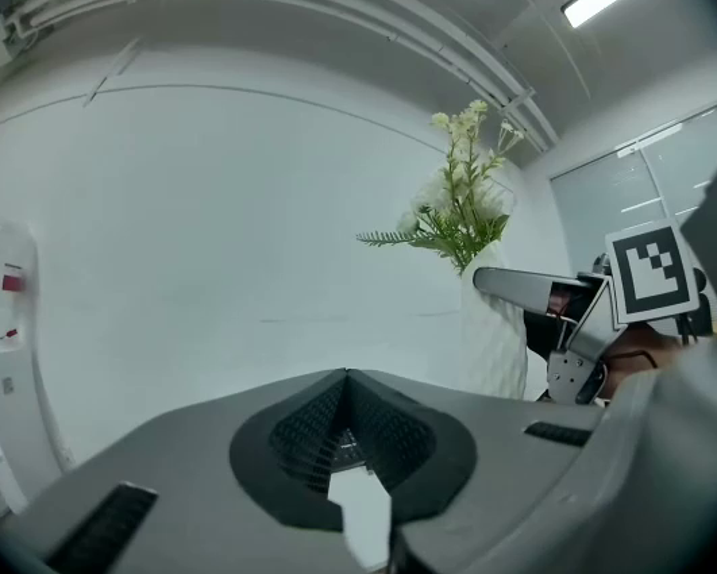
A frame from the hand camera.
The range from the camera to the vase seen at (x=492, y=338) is 19.4 cm.
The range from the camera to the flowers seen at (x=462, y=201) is 19.8 cm.
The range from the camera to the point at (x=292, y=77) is 93.0 cm.
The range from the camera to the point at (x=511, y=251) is 175.1 cm.
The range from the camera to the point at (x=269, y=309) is 80.8 cm.
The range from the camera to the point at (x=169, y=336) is 62.6 cm.
